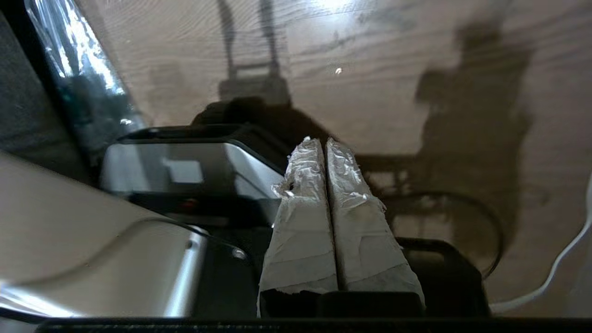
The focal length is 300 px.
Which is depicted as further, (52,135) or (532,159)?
(52,135)

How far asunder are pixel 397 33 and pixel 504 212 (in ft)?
1.48

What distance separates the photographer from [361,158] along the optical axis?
2.190 ft

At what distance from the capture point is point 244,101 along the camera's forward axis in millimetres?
666

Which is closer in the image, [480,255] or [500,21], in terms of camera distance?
[500,21]

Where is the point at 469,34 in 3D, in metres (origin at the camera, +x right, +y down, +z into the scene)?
(0.292, -0.225, 0.499)

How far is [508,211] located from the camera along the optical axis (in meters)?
0.64

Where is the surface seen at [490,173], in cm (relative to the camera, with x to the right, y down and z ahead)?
(39.9, 1.2, 61.0)

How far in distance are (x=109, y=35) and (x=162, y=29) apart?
0.15 meters

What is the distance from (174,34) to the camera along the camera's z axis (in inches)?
25.01

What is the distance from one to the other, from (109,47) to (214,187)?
1.601 feet

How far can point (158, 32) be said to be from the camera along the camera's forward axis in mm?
643

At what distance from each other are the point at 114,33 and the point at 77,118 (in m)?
0.22

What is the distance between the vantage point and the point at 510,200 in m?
0.63

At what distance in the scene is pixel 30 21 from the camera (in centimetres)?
65.9

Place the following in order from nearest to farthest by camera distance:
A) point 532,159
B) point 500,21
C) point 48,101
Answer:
point 500,21 → point 532,159 → point 48,101

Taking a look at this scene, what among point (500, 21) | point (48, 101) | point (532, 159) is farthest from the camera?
point (48, 101)

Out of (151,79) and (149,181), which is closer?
(149,181)

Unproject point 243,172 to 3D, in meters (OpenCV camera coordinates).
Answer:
(-0.081, 0.008, 0.450)

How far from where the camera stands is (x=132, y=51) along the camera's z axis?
0.68m

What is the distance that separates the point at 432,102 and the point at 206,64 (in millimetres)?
476

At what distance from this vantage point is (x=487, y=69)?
1.697 ft

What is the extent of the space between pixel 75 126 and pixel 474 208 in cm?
96.4
